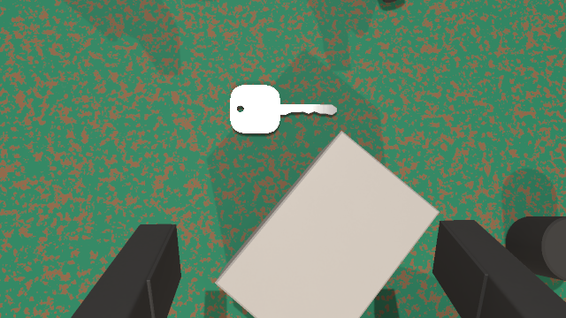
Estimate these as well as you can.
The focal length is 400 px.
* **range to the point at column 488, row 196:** 8.9 inches
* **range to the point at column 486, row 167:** 9.0 inches
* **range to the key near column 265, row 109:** 8.7 inches
